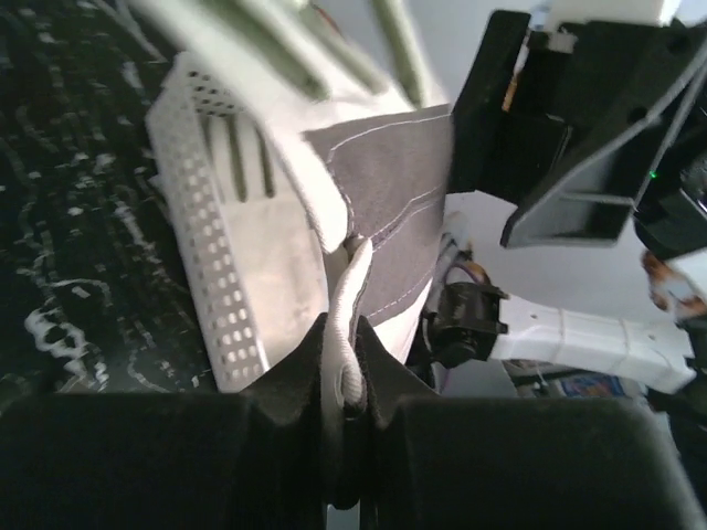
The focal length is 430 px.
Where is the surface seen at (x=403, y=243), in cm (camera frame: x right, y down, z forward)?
(2.3, -1.0, 16.9)

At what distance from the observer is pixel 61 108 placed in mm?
349

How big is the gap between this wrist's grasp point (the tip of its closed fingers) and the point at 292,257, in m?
0.32

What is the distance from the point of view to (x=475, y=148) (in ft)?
0.81

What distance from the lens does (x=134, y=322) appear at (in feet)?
1.12

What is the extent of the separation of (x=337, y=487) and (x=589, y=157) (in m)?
0.17

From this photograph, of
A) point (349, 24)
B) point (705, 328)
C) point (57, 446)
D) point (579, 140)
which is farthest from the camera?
point (349, 24)

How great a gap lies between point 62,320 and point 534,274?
70.6cm

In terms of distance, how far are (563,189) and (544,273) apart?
2.030 ft

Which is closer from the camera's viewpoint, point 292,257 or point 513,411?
point 513,411

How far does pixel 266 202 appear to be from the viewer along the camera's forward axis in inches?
17.82

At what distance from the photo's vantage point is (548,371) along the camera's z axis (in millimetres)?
814

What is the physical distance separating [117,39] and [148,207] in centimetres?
17.0

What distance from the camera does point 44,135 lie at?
333 mm

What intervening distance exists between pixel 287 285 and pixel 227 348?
0.362 ft

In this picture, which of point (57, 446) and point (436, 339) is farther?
point (436, 339)

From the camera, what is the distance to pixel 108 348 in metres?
0.32

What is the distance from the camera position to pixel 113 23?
407 millimetres

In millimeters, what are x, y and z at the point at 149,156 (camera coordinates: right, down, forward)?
(-179, -104, 395)

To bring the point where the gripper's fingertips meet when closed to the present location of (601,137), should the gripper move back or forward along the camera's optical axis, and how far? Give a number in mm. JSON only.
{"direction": "forward", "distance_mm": 41}

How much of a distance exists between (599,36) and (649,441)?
24.4cm

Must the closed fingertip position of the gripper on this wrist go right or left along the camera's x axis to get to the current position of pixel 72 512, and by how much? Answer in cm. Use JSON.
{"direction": "left", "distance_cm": 1.8}

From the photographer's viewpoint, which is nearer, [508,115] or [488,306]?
[508,115]

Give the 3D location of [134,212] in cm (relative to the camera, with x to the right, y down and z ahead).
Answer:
(-18.1, -4.8, 36.9)

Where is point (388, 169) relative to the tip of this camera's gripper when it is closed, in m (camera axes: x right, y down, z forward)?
(0.016, -0.054, 0.004)

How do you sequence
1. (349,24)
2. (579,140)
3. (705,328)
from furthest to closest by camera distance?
(349,24) > (705,328) > (579,140)

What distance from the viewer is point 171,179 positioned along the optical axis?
382 millimetres
